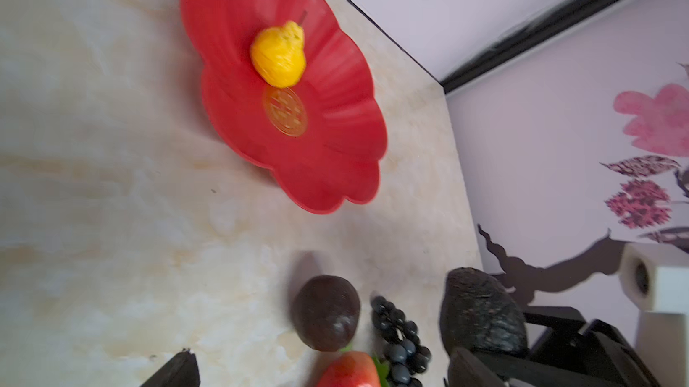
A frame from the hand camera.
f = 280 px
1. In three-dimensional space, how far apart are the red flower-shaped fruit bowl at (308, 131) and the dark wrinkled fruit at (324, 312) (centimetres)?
Approximately 19.8 cm
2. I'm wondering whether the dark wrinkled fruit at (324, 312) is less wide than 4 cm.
Nope
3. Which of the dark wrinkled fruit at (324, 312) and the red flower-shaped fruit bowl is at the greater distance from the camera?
The red flower-shaped fruit bowl
